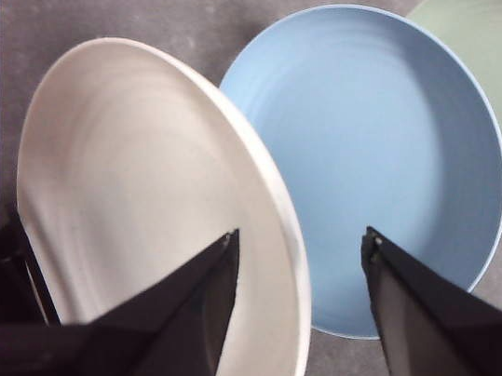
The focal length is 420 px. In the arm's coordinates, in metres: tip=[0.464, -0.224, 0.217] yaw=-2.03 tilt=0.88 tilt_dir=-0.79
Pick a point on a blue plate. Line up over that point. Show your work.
Blue plate: pixel (370, 147)
Where the gripper would land: (302, 242)
Gap right in the picture ≈ 0.080 m
Gap up in the picture ≈ 0.090 m
Picture right, in the arm's axes = (cos(yaw), sin(yaw)) = (cos(-2.03), sin(-2.03)) = (-0.443, -0.896)
Picture up, in the arm's axes = (-sin(yaw), cos(yaw)) = (0.896, -0.443)
Move = gap right * picture right + gap up * picture up = 0.080 * (-0.443, -0.896) + 0.090 * (0.896, -0.443) = (0.045, -0.112) m
Target = tip + move = (0.464, -0.224) + (0.045, -0.112) = (0.509, -0.336) m
Distance to move = sqrt(0.045^2 + (-0.112)^2) = 0.121 m
Already lined up (within 0.02 m)? 0.121 >= 0.02, so no
